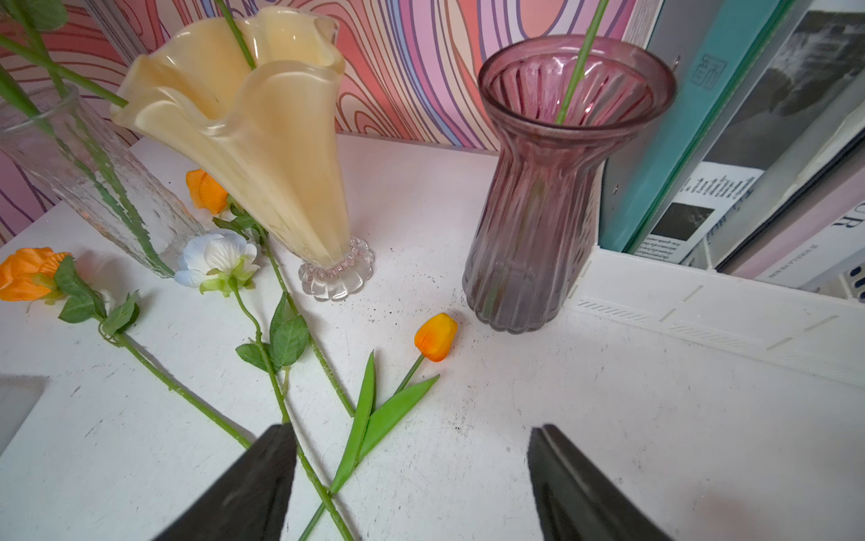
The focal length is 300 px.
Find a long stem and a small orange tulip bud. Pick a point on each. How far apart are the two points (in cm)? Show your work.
Long stem: pixel (166, 380), depth ≈ 31.8 cm
Small orange tulip bud: pixel (434, 339), depth ≈ 29.1 cm
Gap across the image ≈ 28.3 cm
Depth gap = 31.8 − 29.1 = 2.7 cm
Total distance = √(gap across the image² + depth gap²) = √(28.3² + 2.7²) = 28.4 cm
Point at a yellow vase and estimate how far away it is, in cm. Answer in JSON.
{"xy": [248, 121], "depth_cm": 17.2}
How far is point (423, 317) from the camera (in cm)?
33.7
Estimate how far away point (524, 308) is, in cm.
27.8
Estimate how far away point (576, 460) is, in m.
0.07
